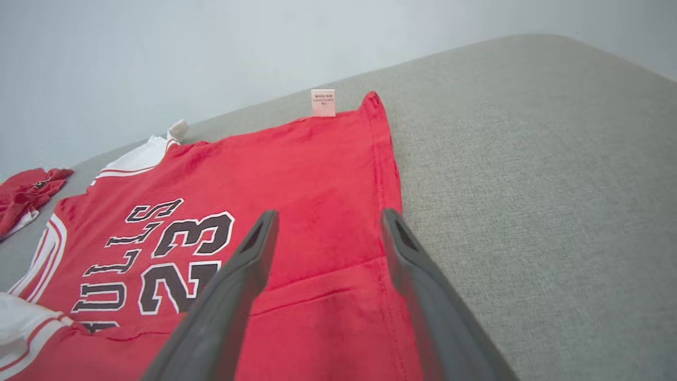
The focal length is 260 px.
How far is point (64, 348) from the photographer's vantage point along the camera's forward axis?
184 mm

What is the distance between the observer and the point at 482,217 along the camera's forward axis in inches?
6.85

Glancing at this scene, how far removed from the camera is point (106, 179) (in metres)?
0.322

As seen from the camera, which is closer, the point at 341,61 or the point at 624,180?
the point at 624,180

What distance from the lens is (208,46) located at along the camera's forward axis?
55.1 centimetres

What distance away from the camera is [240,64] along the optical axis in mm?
576

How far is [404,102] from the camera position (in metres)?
0.290

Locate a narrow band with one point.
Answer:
(317, 317)

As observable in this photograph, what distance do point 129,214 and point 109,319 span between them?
122 millimetres

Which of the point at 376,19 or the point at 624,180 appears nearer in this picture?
the point at 624,180

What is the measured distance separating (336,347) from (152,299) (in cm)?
16.5

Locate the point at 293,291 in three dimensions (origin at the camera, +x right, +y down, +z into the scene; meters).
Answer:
(-0.031, 0.055, 0.173)

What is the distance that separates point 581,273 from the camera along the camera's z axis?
0.455 ft

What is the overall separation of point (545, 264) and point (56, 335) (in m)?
0.354

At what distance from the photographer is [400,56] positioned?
55.7 centimetres

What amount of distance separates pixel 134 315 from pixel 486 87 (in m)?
0.400

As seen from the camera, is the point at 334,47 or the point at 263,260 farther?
the point at 334,47

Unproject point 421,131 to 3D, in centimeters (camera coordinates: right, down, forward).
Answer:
(7.8, -7.5, 24.6)
